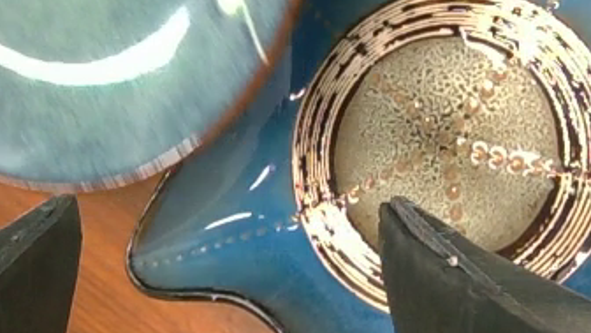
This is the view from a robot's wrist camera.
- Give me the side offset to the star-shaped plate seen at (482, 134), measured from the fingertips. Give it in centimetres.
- Right: 8cm.
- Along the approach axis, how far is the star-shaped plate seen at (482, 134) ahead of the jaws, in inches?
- 2in.
